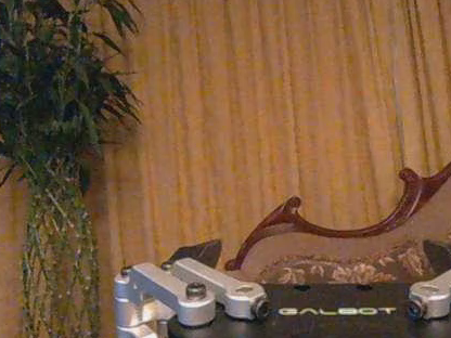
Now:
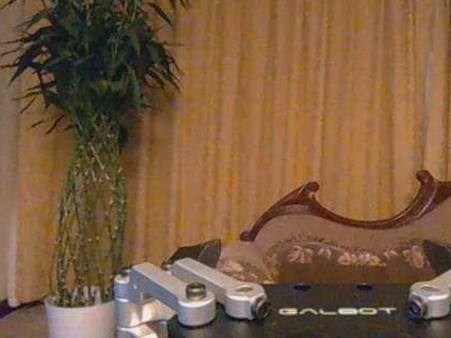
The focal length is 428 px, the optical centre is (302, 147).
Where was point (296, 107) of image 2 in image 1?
[266, 123]
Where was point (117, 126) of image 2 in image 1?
[76, 168]
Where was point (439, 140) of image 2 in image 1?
[416, 136]
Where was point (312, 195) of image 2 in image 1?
[295, 211]
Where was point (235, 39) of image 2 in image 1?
[193, 61]
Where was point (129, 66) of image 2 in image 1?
[81, 102]
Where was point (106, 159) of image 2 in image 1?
[68, 205]
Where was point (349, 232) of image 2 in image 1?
[339, 244]
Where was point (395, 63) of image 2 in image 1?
[360, 64]
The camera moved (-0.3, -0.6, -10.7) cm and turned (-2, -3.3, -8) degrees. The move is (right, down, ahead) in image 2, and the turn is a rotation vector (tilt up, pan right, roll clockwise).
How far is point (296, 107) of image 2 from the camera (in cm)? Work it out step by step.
In image 1: (266, 123)
Lens distortion: small
Corrected for the turn = (266, 123) rotated by (2, 3.3, 8) degrees = (295, 105)
Parallax in y = 105 - 107 = -2 px, too small to triangulate
Depth by eye ≈ 262.7 cm
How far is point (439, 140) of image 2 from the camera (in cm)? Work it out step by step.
In image 1: (416, 136)
Lens distortion: small
Corrected for the turn = (416, 136) rotated by (2, 3.3, 8) degrees = (444, 139)
Parallax in x = 444 - 439 = 5 px, too small to triangulate
Depth by eye ≈ 262.6 cm
